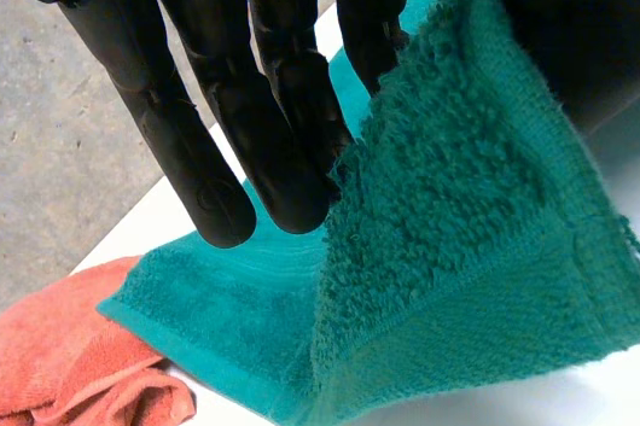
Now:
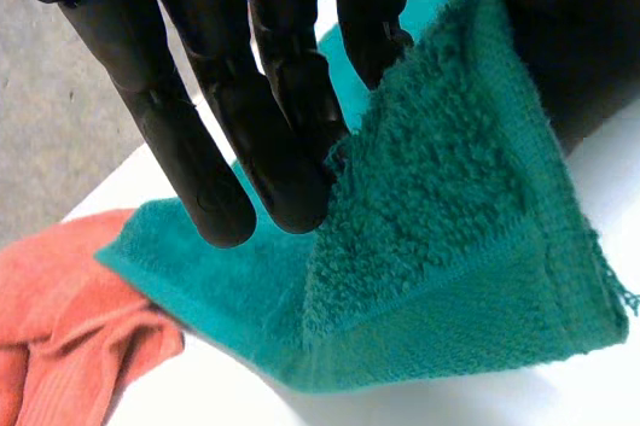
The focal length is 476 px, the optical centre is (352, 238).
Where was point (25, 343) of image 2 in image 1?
[28, 410]
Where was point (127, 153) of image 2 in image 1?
[136, 199]
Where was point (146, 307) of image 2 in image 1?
[154, 365]
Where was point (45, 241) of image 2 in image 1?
[50, 297]
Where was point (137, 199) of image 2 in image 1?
[146, 245]
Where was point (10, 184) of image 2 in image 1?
[20, 237]
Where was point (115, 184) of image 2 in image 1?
[125, 230]
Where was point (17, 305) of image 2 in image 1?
[20, 369]
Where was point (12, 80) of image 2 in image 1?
[20, 133]
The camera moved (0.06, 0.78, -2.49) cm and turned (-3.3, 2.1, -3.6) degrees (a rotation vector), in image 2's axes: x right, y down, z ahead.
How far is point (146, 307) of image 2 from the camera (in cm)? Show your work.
Match in image 1: (154, 365)
Lens distortion: small
Without the rotation = (154, 365) rotated by (3.3, -2.1, 3.6) degrees = (129, 325)
Shift in y = 325 − 307 = 18 px
Pixels from centre = 325 − 238 = 87 px
Depth = (focal length × move down − pixels from centre × move ahead) / shift = (476 × 0.78 − 87 × (-2.49)) / 18 = (371.28 − (-216.63)) / 18 = 587.91 / 18 = 32.7 cm
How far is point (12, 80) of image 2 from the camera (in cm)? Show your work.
Match in image 1: (20, 133)
Lens distortion: small
Without the rotation = (20, 133) rotated by (3.3, -2.1, 3.6) degrees = (-4, 78)
Shift in x = -4 − 12 = -16 px
Pixels from centre = -4 − 352 = -356 px
Depth = (focal length × move right − pixels from centre × move ahead) / shift = (476 × 0.06 − (-356) × (-2.49)) / (-16) = (28.56 − 886.44) / (-16) = -857.88 / (-16) = 53.6 cm
